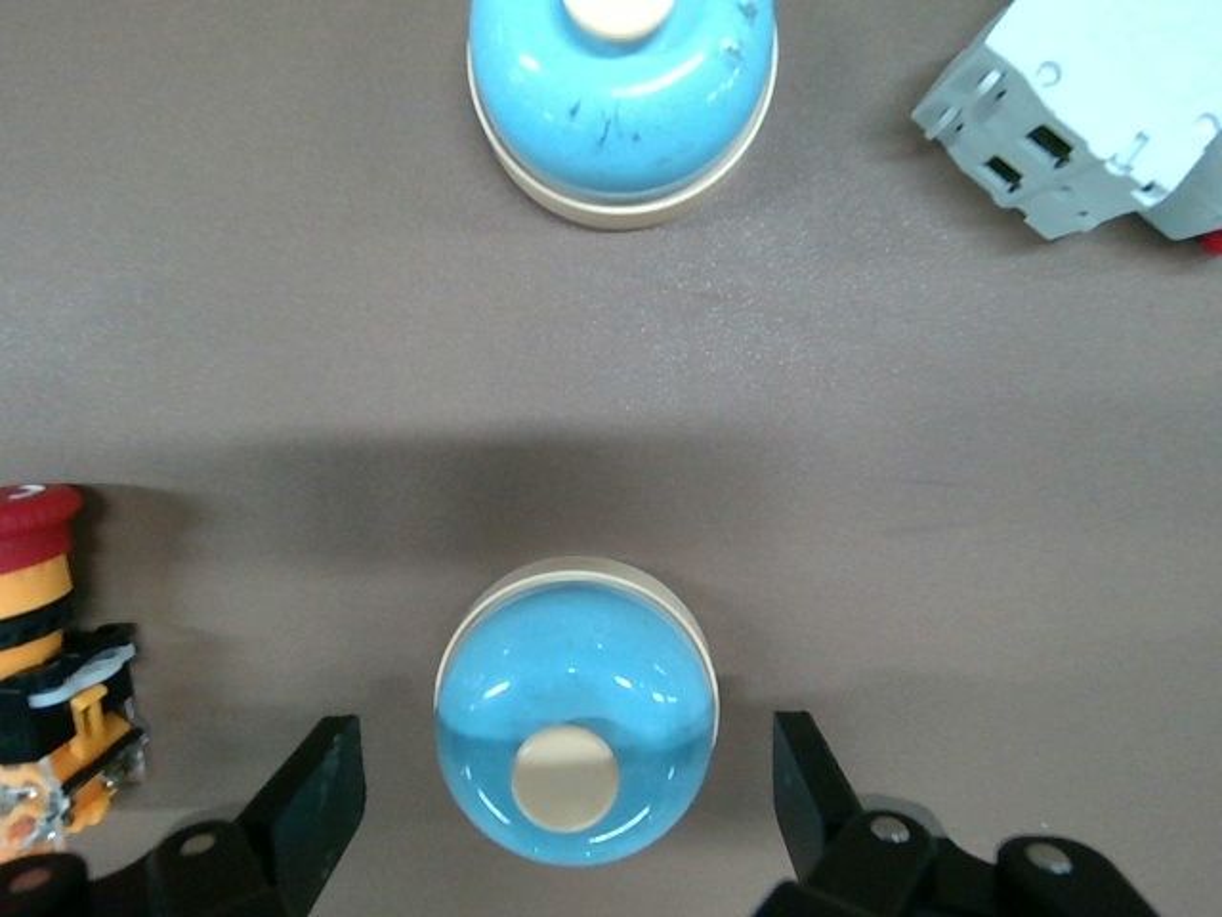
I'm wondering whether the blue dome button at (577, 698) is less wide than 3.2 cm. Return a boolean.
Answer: False
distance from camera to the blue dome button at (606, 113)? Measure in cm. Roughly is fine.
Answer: 13 cm
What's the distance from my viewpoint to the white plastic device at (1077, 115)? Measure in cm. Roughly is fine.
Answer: 13 cm
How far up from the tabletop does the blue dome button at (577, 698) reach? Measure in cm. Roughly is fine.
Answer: 4 cm
